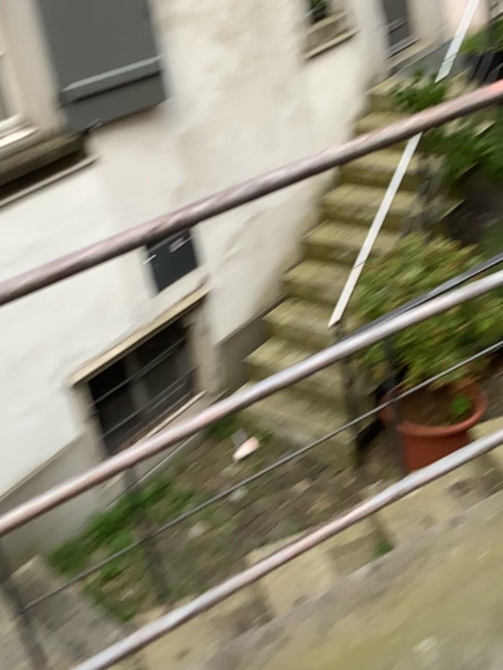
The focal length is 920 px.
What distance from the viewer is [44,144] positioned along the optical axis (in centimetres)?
467

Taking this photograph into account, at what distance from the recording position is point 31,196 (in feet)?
15.6

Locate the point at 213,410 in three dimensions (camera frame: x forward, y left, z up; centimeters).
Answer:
(143, 6, -11)

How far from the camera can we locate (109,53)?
16.0 feet

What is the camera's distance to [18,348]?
489cm

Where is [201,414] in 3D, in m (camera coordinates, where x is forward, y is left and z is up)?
(1.44, 0.08, -0.12)

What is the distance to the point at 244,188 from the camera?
1430 mm

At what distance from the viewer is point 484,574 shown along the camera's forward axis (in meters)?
1.83

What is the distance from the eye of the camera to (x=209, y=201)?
1.38m

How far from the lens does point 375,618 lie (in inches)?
71.3

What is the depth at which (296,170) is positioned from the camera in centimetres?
137
